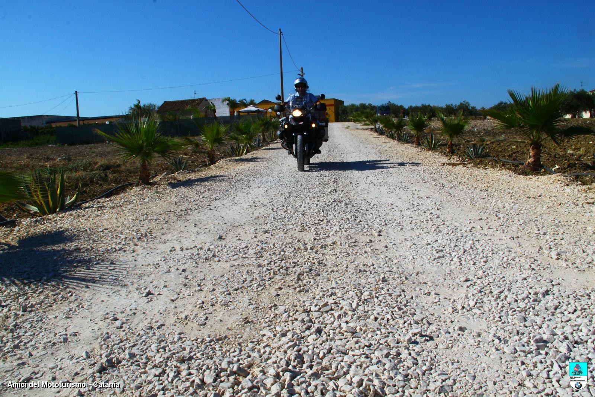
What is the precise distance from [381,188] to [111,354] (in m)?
5.99

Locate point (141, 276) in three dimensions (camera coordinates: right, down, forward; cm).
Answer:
(-143, 71, 381)

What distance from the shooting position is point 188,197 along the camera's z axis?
745 cm

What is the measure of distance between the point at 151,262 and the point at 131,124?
18.9ft

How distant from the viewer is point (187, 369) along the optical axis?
8.07 ft

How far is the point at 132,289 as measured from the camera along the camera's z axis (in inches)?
139

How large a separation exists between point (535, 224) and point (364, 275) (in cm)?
269

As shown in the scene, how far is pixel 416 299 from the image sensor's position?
3.26 meters

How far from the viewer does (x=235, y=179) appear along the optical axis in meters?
9.66

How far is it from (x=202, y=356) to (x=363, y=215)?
11.9 ft

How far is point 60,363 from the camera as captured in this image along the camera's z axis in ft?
8.27

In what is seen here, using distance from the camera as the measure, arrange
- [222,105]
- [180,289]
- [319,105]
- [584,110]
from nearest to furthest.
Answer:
[180,289]
[319,105]
[584,110]
[222,105]

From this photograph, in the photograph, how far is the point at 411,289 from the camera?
3445 mm

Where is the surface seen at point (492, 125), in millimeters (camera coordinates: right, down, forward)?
(14355, -5347, 30625)

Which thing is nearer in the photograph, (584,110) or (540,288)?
(540,288)

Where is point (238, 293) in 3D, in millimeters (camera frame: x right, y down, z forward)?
(-485, 781, 3436)

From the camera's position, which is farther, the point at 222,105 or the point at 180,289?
the point at 222,105

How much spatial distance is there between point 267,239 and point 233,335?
6.72ft

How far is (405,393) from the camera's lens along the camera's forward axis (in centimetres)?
223

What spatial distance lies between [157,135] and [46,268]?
5598 mm

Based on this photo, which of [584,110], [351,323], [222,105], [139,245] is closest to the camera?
[351,323]

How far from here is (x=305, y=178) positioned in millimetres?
9164

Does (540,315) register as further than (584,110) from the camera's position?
No
